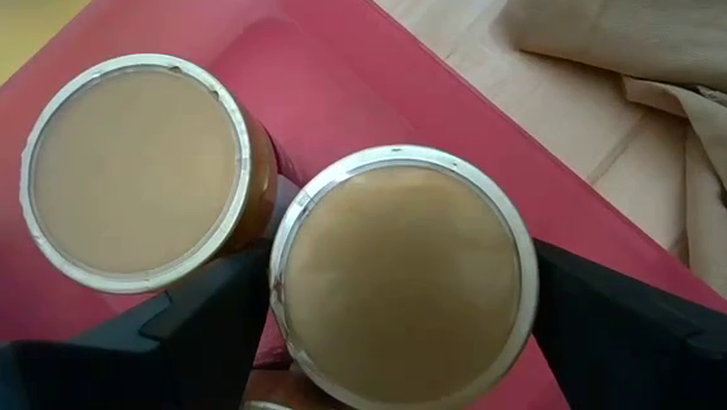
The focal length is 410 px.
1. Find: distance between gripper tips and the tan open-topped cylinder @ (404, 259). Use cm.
3
